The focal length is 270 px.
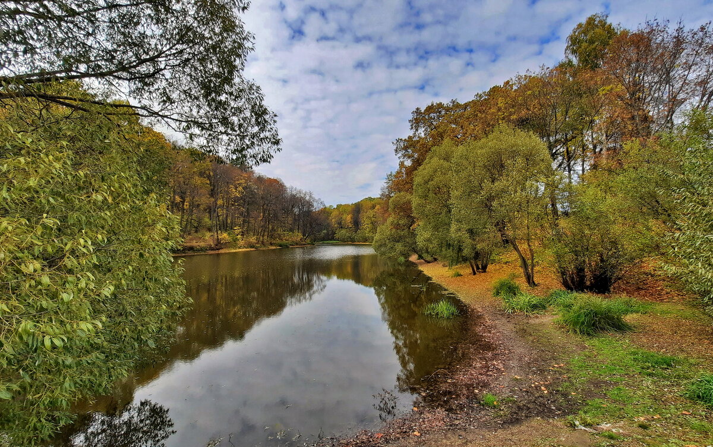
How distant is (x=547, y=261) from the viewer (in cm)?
1270

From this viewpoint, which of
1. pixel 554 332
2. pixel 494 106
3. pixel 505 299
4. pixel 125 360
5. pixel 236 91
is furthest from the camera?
pixel 494 106

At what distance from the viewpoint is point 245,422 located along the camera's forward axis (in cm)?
587

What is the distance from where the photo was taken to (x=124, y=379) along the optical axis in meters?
6.93

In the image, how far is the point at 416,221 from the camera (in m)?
27.3

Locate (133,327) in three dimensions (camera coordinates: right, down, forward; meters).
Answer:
(-3.73, 1.75, 4.55)

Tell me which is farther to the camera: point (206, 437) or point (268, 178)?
point (268, 178)

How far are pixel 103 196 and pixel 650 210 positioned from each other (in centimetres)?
1404

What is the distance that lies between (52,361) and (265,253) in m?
44.8

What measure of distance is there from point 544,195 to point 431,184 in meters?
9.26

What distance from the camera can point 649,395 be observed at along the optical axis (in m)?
4.90

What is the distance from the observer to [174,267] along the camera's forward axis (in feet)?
19.3

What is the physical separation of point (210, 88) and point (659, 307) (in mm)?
15247

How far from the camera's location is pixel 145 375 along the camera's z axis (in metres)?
7.66

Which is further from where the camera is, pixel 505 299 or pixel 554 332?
pixel 505 299

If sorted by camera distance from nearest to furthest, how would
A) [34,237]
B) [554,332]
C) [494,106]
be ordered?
[34,237]
[554,332]
[494,106]

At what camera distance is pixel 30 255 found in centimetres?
257

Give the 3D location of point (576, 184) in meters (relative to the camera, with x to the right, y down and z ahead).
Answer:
(10.07, -1.77, 12.49)

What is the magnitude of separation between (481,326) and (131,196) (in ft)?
38.2

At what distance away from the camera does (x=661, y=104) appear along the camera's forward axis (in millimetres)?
16234

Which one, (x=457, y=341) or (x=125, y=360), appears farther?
(x=457, y=341)

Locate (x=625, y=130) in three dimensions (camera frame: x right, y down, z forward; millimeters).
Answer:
(16224, -5581, 16391)

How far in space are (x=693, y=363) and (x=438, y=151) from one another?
19.2 metres
